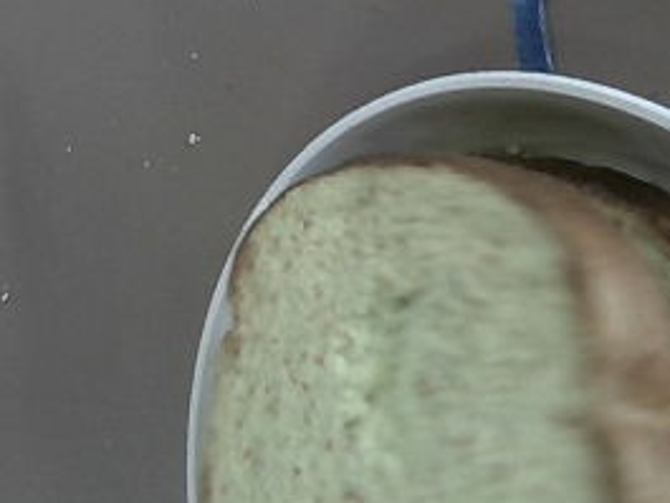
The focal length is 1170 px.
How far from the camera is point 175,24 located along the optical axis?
343mm

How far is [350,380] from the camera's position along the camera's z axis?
20.4 cm

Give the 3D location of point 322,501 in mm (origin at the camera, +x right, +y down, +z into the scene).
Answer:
(-2, 43, 208)

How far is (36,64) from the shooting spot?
400 mm

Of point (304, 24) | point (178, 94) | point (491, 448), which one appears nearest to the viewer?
point (491, 448)

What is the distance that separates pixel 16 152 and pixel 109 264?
67 millimetres

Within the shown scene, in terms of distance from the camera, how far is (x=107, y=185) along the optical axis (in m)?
0.376

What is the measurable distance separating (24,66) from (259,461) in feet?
0.764

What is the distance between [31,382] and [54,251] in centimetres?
5.1

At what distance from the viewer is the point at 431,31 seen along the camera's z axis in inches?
10.76

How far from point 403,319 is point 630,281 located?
38 millimetres

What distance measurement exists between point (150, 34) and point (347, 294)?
0.173m

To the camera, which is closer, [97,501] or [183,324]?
[183,324]

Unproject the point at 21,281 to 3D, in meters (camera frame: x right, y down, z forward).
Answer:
(-0.112, 0.011, 0.421)

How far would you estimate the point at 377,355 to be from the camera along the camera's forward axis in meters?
0.202

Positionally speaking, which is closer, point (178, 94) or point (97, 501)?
point (178, 94)

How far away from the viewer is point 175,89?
34.6 cm

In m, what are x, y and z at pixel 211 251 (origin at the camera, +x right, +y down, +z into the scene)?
(-0.036, 0.000, 0.341)

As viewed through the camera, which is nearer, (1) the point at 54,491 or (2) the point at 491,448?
(2) the point at 491,448

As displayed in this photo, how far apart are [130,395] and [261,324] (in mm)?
165

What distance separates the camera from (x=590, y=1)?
0.792 ft

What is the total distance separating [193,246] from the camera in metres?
0.347

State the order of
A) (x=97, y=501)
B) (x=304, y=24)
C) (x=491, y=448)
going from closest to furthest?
(x=491, y=448) → (x=304, y=24) → (x=97, y=501)
